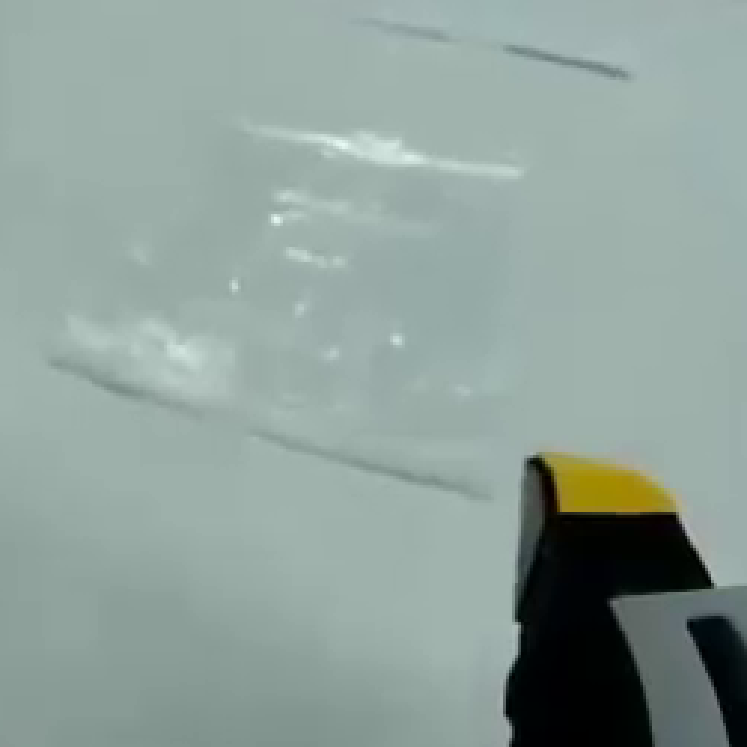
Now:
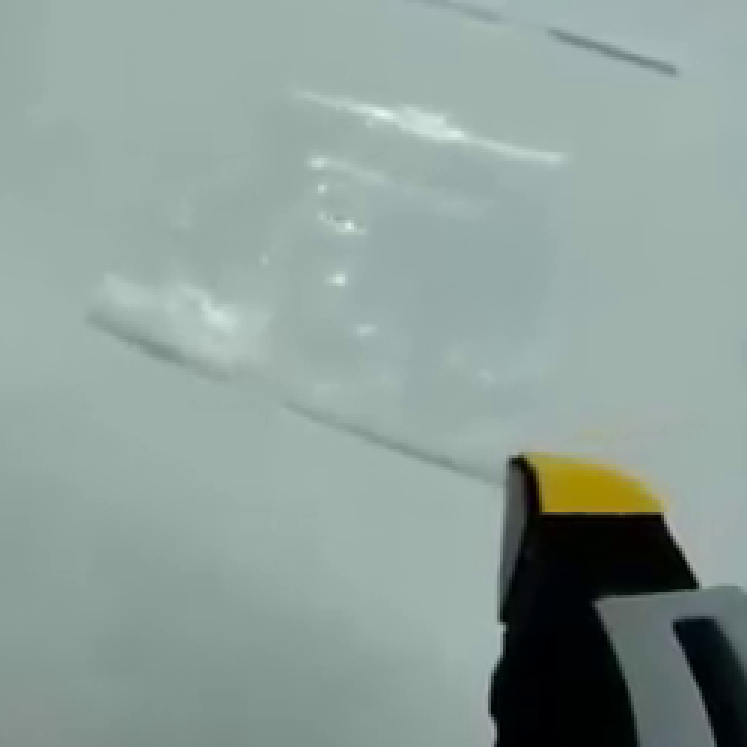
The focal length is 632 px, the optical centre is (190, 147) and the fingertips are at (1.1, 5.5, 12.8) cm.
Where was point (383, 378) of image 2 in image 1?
[350, 400]
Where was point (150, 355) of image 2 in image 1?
[114, 392]
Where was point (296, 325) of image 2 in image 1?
[260, 356]
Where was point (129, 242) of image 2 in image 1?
[90, 283]
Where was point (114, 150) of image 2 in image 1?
[72, 193]
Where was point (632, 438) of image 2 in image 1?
[624, 436]
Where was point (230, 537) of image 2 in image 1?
[203, 565]
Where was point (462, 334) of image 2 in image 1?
[426, 352]
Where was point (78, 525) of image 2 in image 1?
[50, 559]
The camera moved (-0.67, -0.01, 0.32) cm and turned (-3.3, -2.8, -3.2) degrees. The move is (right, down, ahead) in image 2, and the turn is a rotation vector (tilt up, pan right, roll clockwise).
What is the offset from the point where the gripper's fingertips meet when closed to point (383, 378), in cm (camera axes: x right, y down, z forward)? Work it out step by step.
In image 1: (350, 400)
Lens distortion: too large to triangulate
Depth: about 20.8 cm
Right of the camera: about 6.9 cm
Down from the camera: about 8.3 cm
From the fingertips = (right, down, depth) - fingertips = (6.9, 8.3, 20.8) - (1.1, 5.5, 12.8) = (5.8, 2.8, 8.0) cm
Between the fingers? no
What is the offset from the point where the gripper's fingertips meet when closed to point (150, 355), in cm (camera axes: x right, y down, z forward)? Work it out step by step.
In image 1: (114, 392)
Lens distortion: too large to triangulate
Depth: about 22.2 cm
Right of the camera: about -1.5 cm
Down from the camera: about 7.6 cm
From the fingertips = (right, down, depth) - fingertips = (-1.5, 7.6, 22.2) - (1.1, 5.5, 12.8) = (-2.6, 2.1, 9.4) cm
Between the fingers? no
